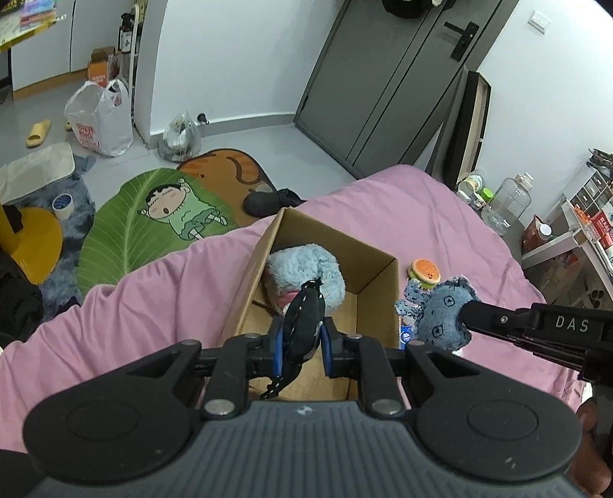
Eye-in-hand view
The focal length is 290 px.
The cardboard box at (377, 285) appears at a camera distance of 34.7 cm.
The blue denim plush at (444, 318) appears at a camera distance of 18.3 cm.
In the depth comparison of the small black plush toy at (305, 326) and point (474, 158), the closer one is the small black plush toy at (305, 326).
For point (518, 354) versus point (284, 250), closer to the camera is point (284, 250).
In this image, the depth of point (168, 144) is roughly 100.7 cm.
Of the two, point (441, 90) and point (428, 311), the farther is point (441, 90).
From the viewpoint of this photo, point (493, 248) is 61.0 cm away.
